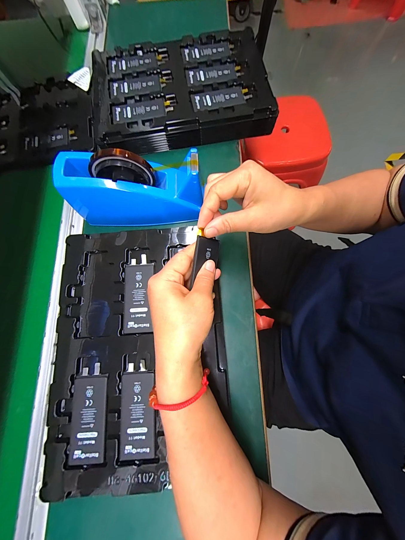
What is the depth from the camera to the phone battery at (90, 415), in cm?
25.3
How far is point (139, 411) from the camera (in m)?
0.253
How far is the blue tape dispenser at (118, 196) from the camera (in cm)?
30.9
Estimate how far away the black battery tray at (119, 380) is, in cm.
29.3
